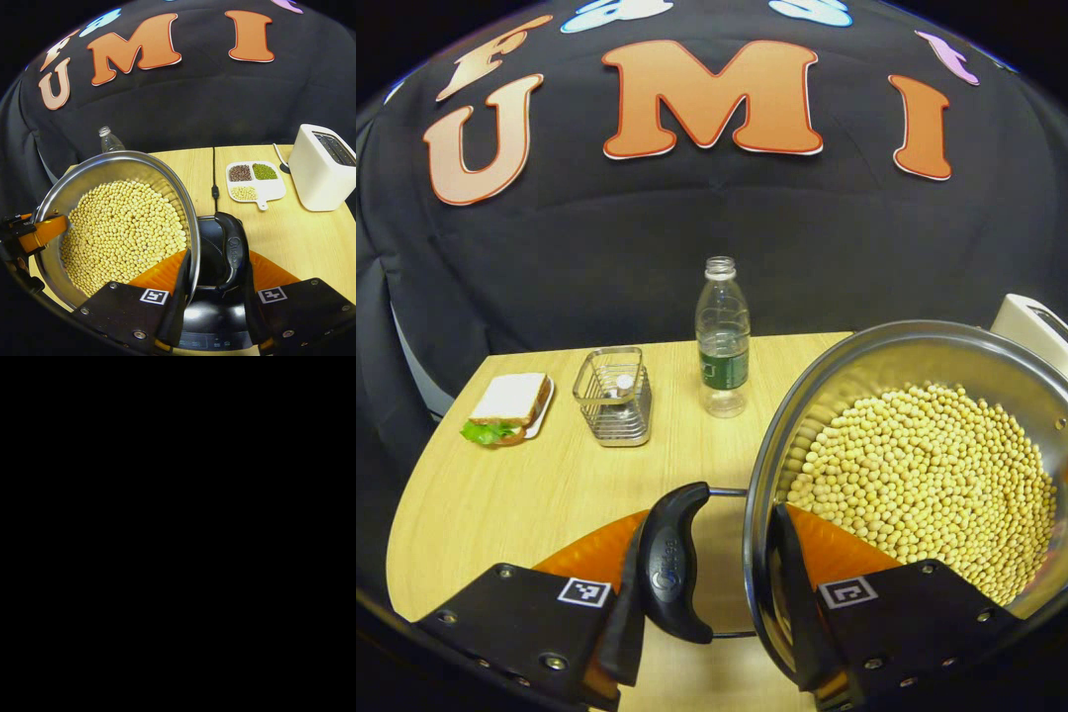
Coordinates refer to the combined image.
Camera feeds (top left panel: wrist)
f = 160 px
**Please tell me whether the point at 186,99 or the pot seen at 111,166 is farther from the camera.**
For the point at 186,99 versus the pot seen at 111,166, the deeper object is the point at 186,99.

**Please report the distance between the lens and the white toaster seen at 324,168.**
The white toaster seen at 324,168 is at a depth of 20.4 cm.

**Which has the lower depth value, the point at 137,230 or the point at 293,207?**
Depth-wise, of the point at 137,230 and the point at 293,207, the nearer is the point at 137,230.

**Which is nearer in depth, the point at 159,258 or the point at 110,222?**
Between the point at 159,258 and the point at 110,222, the one more in the foreground is the point at 159,258.

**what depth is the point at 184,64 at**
The camera is separated from the point at 184,64 by 35.9 cm.

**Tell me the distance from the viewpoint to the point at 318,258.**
The distance between the camera and the point at 318,258 comes out to 19.2 cm.

